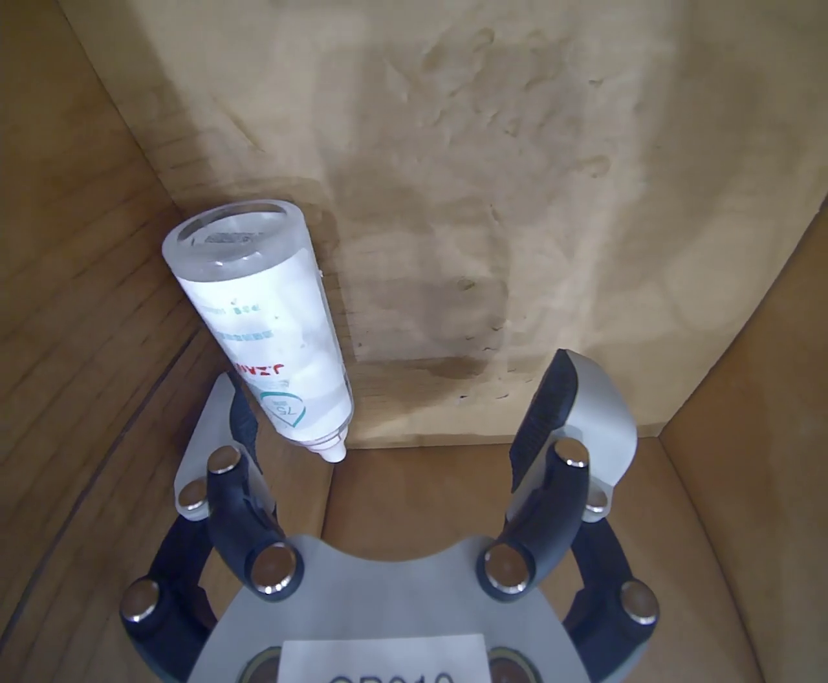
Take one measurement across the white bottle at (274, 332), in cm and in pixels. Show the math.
True size: about 4.0 cm
Edge pixels: (229, 360), (327, 301)
Size in pixels = sqrt((327 - 229)^2 + (360 - 301)^2) = 114 px
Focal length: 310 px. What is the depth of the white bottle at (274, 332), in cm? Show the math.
Distance from the camera = focal length * true size / size in pixels = 310 * 4.0 / 114 = 10.9 cm
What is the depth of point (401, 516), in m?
0.20
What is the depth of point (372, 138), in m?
0.10
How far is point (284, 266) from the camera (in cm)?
9.6
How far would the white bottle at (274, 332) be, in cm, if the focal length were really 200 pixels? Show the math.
Distance from the camera = focal length * true size / size in pixels = 200 * 4.0 / 114 = 7.0 cm
